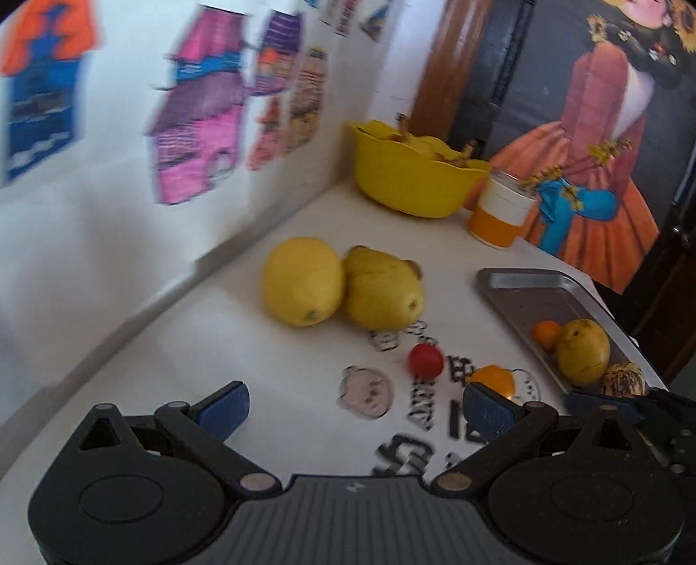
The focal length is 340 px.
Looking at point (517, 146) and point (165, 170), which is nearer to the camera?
point (165, 170)

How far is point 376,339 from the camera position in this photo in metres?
0.232

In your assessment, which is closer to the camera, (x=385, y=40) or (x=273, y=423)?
(x=273, y=423)

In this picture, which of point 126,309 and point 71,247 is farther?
point 126,309

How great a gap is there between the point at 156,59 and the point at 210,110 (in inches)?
2.07

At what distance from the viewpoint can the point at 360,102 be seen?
454mm

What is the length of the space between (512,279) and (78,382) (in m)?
0.405

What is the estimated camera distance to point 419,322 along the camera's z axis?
10.32 inches

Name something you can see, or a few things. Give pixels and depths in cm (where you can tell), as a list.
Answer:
- metal tray [520, 288]: 36.2 cm
- red tomato [425, 360]: 20.3 cm
- orange [494, 379]

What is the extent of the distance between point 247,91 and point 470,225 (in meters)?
0.382

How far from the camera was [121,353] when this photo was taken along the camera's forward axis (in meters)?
0.144

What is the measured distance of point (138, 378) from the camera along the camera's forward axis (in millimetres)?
138

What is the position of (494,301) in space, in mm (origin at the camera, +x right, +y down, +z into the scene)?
(142, 17, 305)

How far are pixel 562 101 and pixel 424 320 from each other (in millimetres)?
711

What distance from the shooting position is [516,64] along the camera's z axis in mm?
573

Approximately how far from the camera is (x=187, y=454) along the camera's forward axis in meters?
0.066

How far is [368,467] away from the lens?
148 millimetres

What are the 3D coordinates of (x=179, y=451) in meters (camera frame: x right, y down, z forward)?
(-0.043, 0.042, 0.069)
